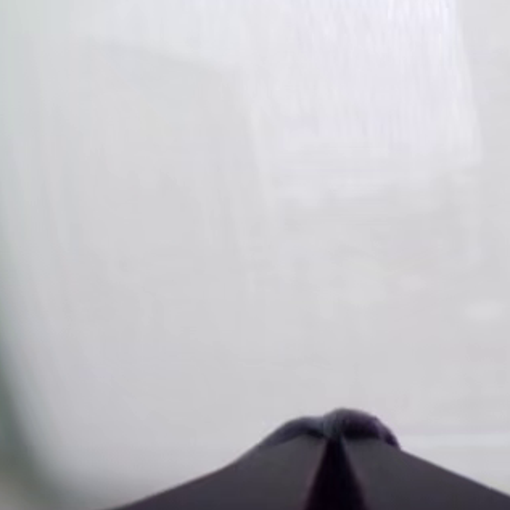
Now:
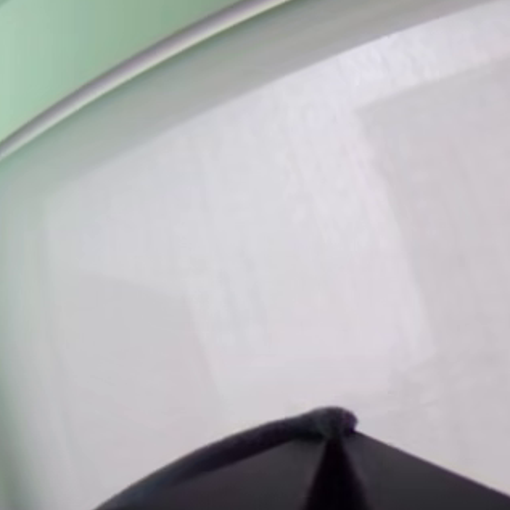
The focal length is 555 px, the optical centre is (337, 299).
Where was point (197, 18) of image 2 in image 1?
out of view
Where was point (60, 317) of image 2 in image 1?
out of view
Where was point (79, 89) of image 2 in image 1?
out of view
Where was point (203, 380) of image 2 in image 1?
[186, 4]
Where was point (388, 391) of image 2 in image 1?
[454, 18]
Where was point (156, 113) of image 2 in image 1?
out of view
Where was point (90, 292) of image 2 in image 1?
out of view
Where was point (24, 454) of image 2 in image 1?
out of view
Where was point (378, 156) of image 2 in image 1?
out of view
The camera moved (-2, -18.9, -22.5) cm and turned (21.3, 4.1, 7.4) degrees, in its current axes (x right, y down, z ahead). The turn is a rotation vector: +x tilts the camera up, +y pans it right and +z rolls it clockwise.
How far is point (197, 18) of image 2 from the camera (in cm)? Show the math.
In image 1: out of view, so can't triangulate
Estimated depth ≈ 80.6 cm
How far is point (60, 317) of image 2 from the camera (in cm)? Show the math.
In image 1: out of view, so can't triangulate
Estimated depth ≈ 82.8 cm
